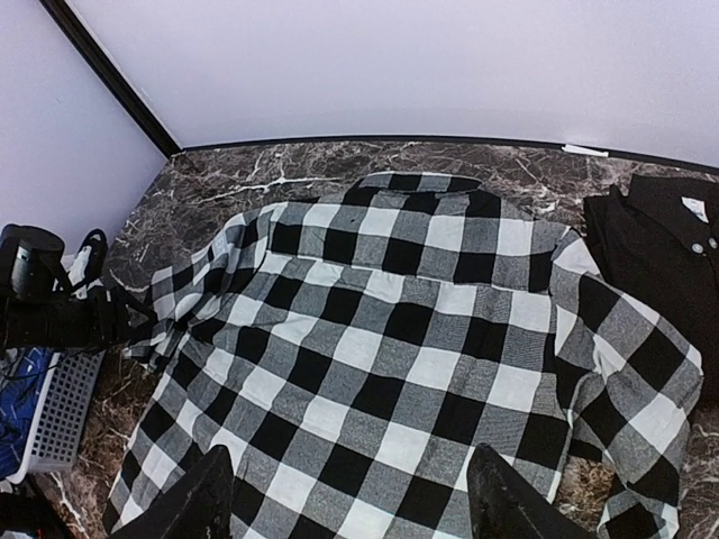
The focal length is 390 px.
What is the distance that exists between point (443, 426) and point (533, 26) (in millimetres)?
427

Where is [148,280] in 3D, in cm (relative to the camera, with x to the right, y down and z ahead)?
(-32.0, 1.6, 55.8)

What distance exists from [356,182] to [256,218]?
0.469 feet

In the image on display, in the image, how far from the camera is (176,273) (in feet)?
1.717

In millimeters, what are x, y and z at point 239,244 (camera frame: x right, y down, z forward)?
(-148, -35, 506)

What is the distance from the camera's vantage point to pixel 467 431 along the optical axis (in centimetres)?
30.0

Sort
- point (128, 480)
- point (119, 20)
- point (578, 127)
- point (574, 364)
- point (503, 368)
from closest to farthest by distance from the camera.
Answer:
point (574, 364) → point (503, 368) → point (128, 480) → point (578, 127) → point (119, 20)

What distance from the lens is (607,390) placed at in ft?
0.804

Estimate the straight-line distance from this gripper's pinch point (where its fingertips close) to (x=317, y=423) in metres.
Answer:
0.273

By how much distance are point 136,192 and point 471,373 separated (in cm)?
76.2

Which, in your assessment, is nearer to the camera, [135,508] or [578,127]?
[135,508]

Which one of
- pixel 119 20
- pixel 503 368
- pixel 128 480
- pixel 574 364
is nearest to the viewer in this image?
pixel 574 364

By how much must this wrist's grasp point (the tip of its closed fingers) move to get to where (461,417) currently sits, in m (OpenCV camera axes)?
(0.097, 0.075, 0.215)

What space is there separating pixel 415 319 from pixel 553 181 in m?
0.240

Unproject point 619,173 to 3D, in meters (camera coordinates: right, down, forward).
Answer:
(0.332, -0.119, 0.383)

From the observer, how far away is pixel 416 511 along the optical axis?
0.911 ft

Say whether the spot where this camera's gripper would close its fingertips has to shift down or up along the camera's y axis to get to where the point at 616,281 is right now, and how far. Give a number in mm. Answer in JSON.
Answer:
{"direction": "up", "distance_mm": 42}

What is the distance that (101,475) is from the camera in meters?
0.393

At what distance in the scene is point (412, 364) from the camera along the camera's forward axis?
351 mm

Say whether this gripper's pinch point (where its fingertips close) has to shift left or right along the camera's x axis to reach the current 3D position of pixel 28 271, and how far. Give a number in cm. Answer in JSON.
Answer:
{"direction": "left", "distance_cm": 29.9}

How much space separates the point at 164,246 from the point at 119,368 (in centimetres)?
21.4

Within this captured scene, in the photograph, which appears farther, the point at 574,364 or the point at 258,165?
the point at 258,165

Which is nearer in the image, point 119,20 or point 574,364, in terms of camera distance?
point 574,364

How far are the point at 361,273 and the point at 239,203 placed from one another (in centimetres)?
26.1

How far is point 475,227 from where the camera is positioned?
0.399 m

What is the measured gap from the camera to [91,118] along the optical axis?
0.615 meters

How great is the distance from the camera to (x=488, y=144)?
1.551 ft
